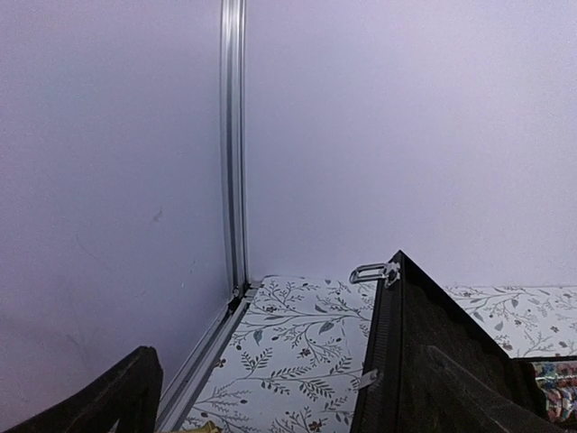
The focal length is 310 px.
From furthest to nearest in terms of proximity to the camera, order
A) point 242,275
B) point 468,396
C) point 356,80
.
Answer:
1. point 242,275
2. point 356,80
3. point 468,396

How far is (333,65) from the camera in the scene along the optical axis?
438 millimetres

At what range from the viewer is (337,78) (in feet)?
1.453

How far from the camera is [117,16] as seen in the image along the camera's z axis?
0.670ft

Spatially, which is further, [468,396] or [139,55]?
[139,55]

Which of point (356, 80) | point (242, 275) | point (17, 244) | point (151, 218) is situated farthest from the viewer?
point (242, 275)

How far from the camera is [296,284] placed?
0.524 meters

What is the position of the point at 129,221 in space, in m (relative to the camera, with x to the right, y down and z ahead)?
(-0.148, 0.009, 0.265)

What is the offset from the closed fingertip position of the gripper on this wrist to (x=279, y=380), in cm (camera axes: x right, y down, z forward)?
(-0.8, 13.9, 22.1)

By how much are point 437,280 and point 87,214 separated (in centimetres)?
53.3

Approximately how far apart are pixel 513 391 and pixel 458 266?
288 millimetres

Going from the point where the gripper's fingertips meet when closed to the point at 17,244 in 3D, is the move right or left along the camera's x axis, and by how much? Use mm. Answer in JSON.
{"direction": "left", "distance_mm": 171}

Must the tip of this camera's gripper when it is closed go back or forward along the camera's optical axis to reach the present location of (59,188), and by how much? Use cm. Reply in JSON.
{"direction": "forward", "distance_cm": 8.4}

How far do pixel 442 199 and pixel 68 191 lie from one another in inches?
19.63

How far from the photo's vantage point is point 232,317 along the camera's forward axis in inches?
18.05

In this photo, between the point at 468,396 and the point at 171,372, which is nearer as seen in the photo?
the point at 468,396

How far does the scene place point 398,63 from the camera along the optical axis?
0.417 metres

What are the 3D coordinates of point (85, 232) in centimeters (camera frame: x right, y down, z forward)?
(-15.8, 1.6, 20.7)

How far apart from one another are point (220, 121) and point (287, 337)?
0.334m

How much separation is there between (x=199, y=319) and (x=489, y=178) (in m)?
0.512

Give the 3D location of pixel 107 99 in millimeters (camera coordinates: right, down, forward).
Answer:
(-149, -95, 217)

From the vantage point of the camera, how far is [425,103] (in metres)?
0.426

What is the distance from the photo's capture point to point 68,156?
0.606 feet

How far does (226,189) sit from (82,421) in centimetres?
45.8

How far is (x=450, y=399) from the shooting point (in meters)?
0.067

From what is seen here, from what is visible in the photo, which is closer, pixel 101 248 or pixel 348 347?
pixel 101 248

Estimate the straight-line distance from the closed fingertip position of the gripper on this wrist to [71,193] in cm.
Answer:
19.8
